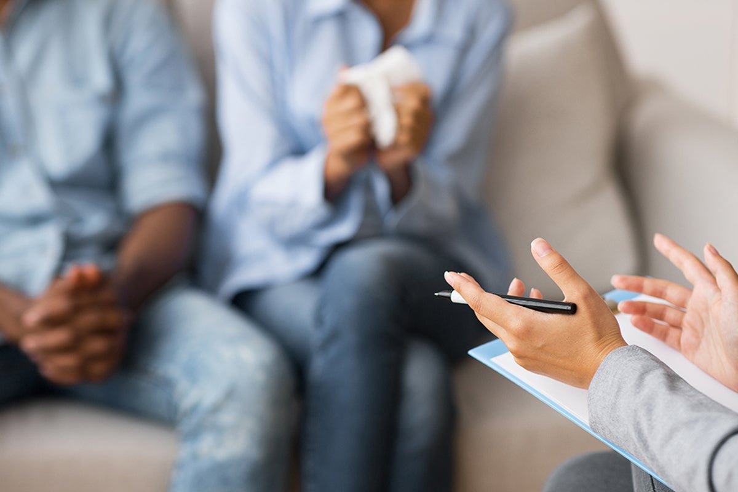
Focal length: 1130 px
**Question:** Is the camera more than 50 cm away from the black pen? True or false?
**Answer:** true

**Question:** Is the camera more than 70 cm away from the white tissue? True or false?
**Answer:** true

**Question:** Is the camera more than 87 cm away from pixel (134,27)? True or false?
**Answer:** true

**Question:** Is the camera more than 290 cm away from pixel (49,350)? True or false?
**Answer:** false

